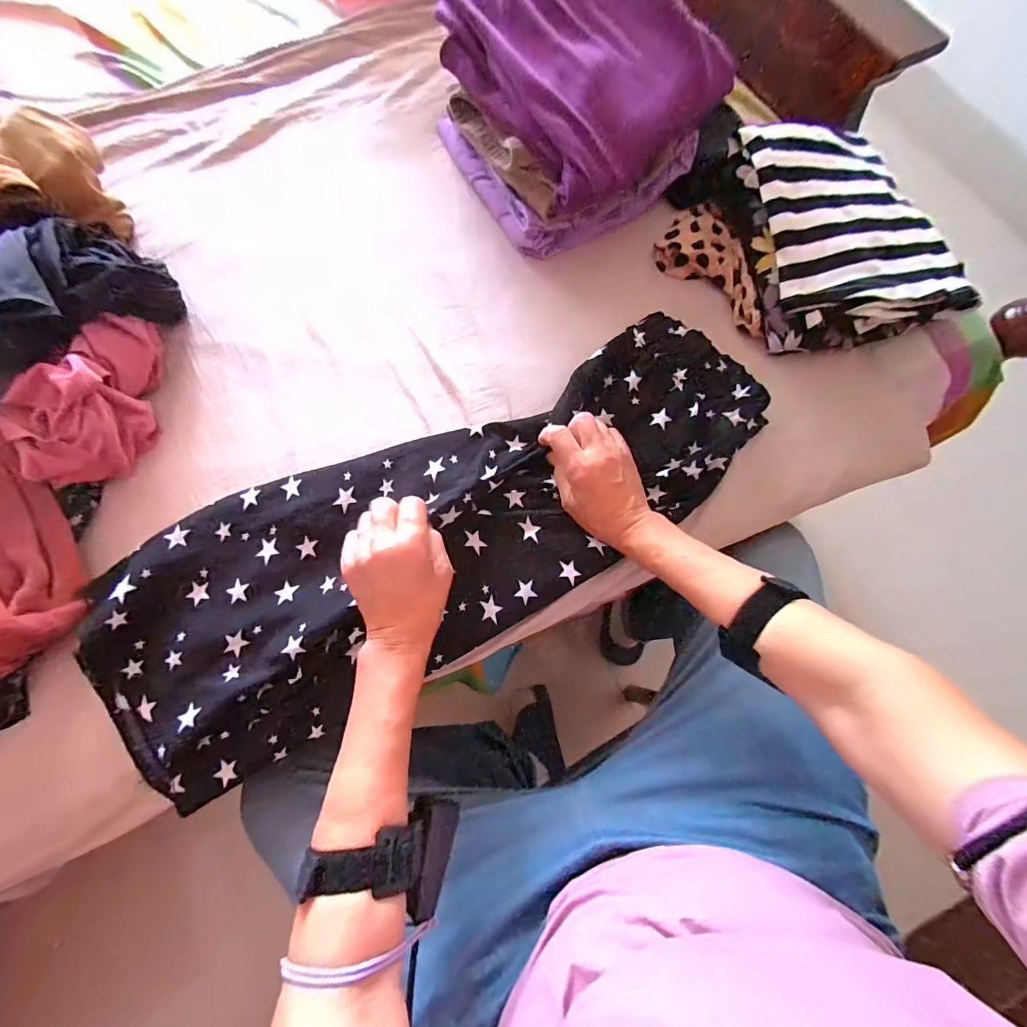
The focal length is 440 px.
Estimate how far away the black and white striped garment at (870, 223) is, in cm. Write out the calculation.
Edges: (738, 130), (979, 300)
Physical size ≈ 29.2 cm
Size in pixels = √((979 - 738)² + (300 - 130)²) = 295 px
Distance = focal length · physical size / size in pixels = 440 · 29.2 / 295 = 43.6 cm
